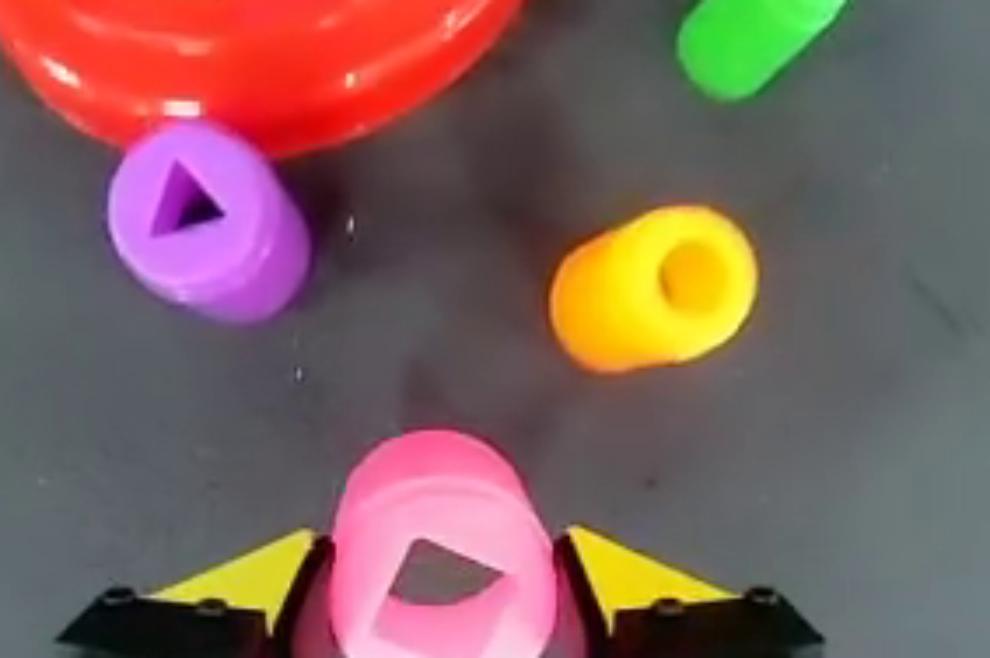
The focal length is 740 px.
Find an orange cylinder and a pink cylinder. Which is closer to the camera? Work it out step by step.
Orange cylinder: pixel (648, 295), depth ~ 13.1 cm
Pink cylinder: pixel (432, 488), depth ~ 10.1 cm
Comparison: 10.1 < 13.1
Closer to the camera: pink cylinder
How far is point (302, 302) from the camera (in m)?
0.178
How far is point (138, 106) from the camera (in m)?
0.157
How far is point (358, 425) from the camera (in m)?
0.176
